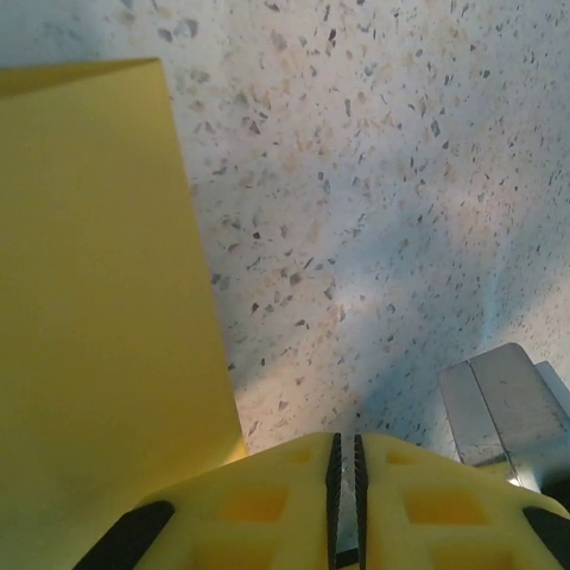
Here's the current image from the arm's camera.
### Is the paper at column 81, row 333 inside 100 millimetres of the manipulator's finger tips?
Yes

